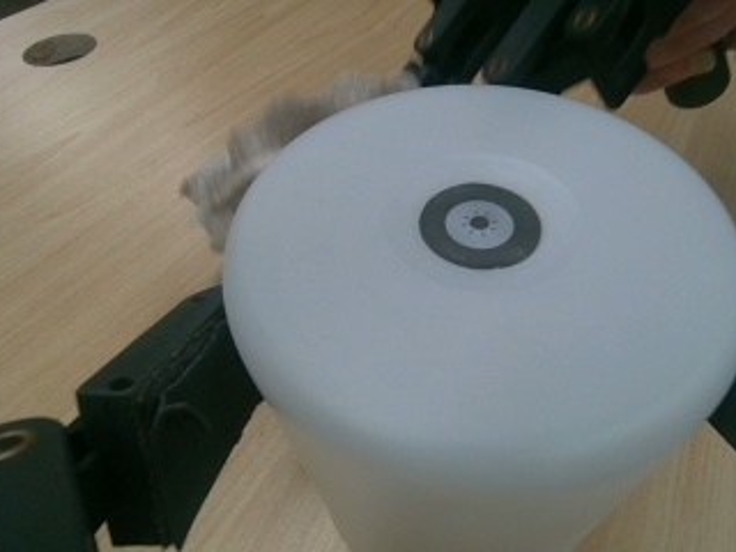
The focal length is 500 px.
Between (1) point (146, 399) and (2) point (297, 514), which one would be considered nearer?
(1) point (146, 399)

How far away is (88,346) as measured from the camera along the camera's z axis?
0.219 meters

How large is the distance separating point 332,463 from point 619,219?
2.05 inches

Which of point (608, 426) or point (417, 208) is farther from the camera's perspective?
point (417, 208)

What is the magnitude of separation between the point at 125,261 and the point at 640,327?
0.790 ft

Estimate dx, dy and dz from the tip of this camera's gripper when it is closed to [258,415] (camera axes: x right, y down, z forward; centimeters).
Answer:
(-6.1, 4.5, 8.1)

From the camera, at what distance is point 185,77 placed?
0.352 metres

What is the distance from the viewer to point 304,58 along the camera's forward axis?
357 mm

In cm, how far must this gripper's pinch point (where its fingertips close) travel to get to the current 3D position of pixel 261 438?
10.9

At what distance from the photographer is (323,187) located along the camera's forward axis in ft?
0.254

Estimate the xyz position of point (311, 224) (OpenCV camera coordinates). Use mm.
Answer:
(-8, -7, 72)

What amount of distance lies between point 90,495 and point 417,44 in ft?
0.438

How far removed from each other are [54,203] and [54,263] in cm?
4.6

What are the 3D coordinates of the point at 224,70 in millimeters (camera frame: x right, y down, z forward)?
(-98, -142, 355)

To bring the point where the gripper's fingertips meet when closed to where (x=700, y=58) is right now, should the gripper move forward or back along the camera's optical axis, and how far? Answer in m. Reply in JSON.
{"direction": "forward", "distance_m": 0.047}

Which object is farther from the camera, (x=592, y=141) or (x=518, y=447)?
(x=592, y=141)

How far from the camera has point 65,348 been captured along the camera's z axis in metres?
0.220

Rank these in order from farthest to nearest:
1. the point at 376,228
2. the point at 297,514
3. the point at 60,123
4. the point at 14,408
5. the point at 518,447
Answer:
the point at 60,123
the point at 14,408
the point at 297,514
the point at 376,228
the point at 518,447

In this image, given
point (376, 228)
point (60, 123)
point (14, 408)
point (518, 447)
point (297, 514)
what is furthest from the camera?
point (60, 123)

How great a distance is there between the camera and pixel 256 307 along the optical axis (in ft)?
0.210

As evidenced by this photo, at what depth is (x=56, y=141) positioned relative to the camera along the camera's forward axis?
1.030ft

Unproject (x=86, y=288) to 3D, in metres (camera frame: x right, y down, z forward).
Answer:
(-0.127, 0.006, 0.239)

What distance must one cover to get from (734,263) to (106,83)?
389 millimetres

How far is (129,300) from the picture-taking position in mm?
233

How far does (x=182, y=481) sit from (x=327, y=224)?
4.1 cm

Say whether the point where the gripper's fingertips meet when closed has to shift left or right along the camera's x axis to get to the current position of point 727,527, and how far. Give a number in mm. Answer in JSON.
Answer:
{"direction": "right", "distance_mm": 96}

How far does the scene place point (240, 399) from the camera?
8.3cm
